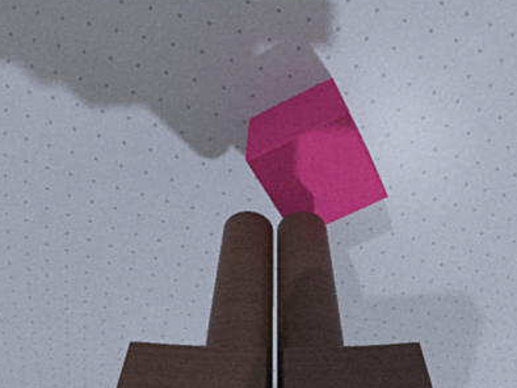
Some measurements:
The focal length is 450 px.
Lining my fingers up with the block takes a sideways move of 0.9 cm to the right.
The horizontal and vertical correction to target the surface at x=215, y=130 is 1.8 cm to the left and 1.5 cm up.
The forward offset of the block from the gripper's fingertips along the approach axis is 0.6 cm.
